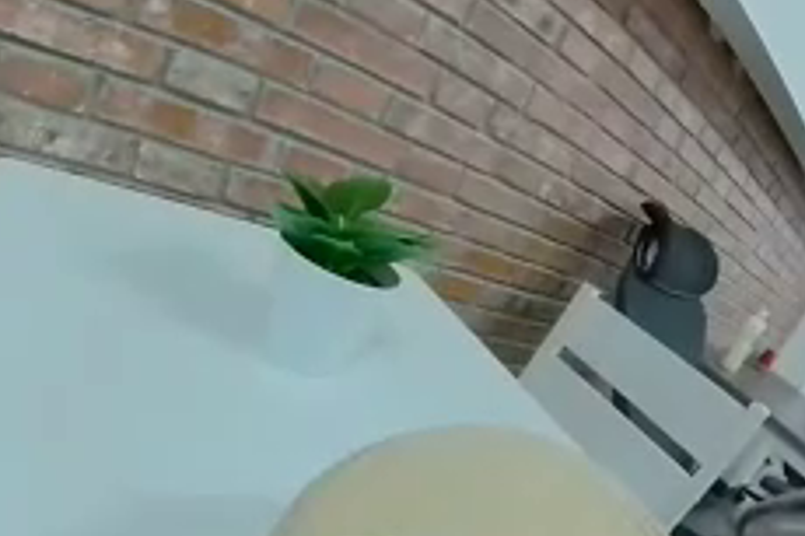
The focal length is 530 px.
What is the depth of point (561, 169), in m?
0.95
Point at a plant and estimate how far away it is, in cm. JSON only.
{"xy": [344, 232], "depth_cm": 39.6}
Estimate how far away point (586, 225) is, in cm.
106.6
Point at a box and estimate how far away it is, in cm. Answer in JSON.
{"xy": [526, 492], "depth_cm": 22.1}
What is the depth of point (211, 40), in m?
0.59
